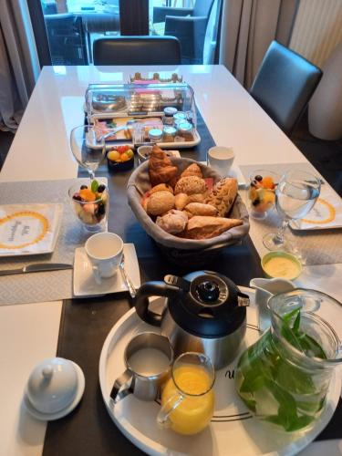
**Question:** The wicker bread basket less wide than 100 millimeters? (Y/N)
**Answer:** N

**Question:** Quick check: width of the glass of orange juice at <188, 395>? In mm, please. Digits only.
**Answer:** 85

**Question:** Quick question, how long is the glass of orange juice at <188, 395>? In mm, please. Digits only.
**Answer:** 133

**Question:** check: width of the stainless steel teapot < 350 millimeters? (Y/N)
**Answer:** Y

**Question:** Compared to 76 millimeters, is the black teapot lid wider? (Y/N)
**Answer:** Y

